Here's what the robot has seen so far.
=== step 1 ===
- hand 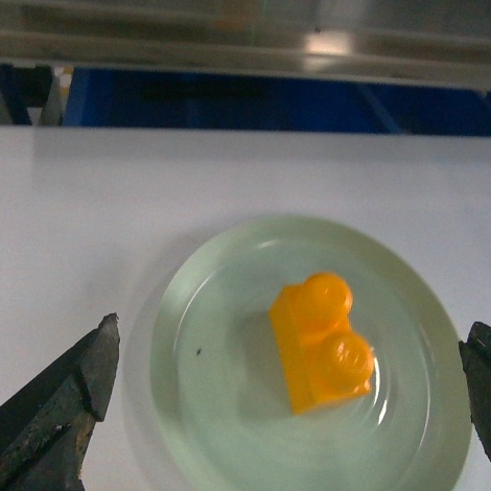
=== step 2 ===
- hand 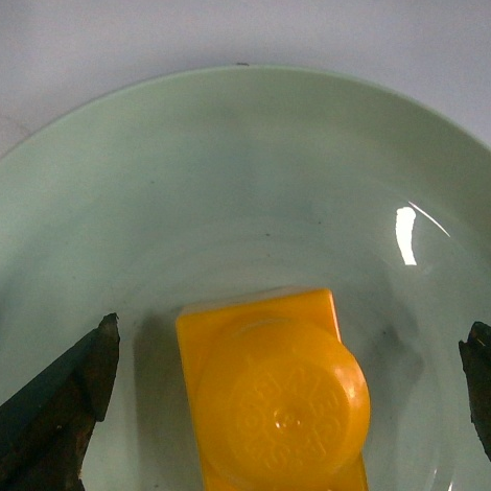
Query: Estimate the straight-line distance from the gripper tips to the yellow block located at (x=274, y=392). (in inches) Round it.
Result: 1
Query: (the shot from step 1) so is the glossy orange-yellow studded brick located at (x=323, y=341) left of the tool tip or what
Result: no
